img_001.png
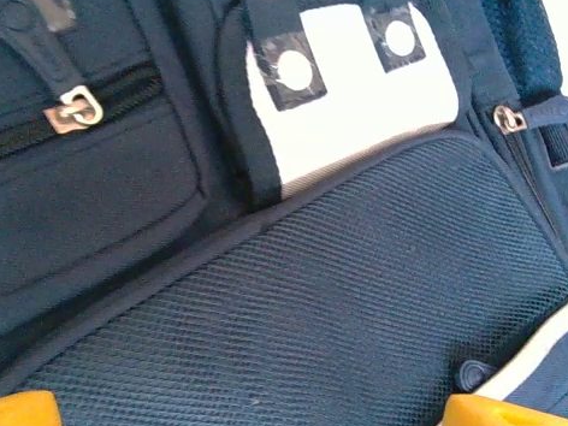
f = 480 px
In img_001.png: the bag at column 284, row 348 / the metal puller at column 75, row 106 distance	93 millimetres.
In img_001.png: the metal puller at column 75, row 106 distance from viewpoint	131 millimetres.
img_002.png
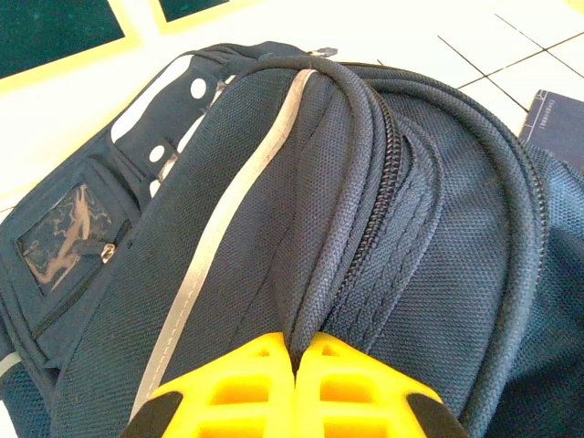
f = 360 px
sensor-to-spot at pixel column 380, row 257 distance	91 millimetres.
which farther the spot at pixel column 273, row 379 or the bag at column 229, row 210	The bag at column 229, row 210.
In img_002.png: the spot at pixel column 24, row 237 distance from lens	301 millimetres.
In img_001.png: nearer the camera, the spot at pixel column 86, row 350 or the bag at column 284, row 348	The spot at pixel column 86, row 350.
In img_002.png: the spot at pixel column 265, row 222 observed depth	117 millimetres.
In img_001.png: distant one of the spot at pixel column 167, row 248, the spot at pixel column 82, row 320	The spot at pixel column 167, row 248.
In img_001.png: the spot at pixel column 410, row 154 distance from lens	185 millimetres.
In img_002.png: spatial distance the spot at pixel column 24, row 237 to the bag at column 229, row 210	269 millimetres.
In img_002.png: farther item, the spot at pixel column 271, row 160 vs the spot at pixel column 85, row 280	The spot at pixel column 85, row 280.
